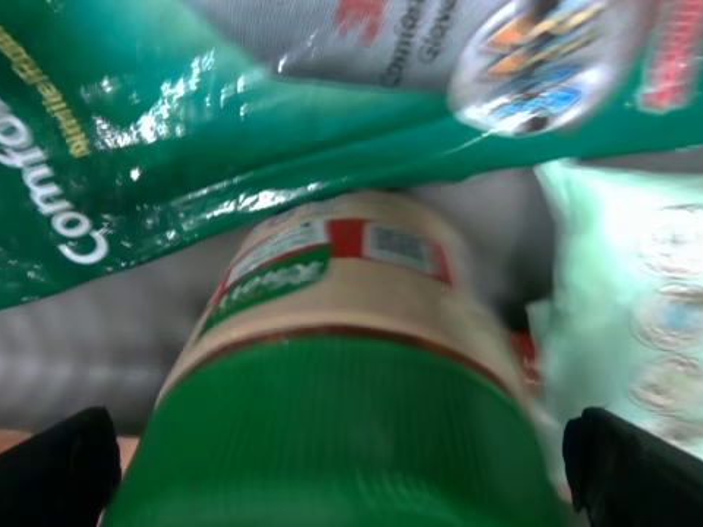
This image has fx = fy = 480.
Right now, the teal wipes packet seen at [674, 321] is 7.1 centimetres from the gripper tips.
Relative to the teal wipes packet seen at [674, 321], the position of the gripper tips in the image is lower.
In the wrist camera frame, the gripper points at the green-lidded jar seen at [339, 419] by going up.
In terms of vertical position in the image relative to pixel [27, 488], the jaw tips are further up.
